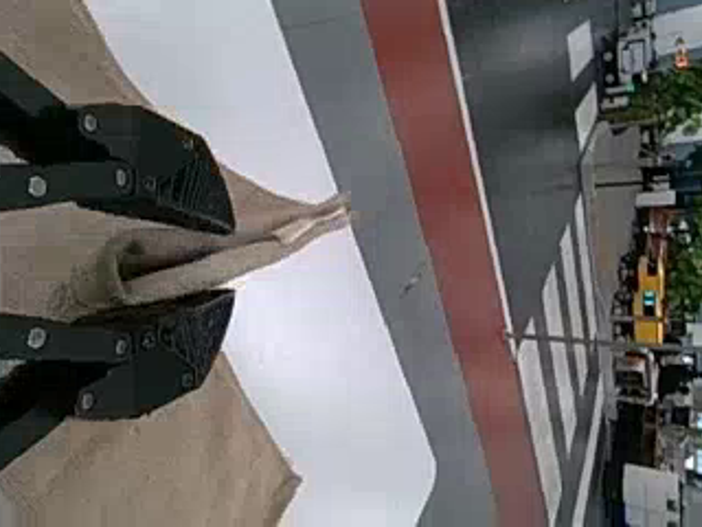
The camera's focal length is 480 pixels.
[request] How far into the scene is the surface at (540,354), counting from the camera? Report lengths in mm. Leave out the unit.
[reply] 4194
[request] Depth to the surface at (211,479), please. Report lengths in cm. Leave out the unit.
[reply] 40.0
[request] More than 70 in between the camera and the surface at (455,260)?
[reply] Yes.
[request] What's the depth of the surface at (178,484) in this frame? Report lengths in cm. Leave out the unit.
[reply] 37.6
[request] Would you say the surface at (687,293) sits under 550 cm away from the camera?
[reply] No.
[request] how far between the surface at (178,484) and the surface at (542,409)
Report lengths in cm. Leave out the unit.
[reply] 441.9
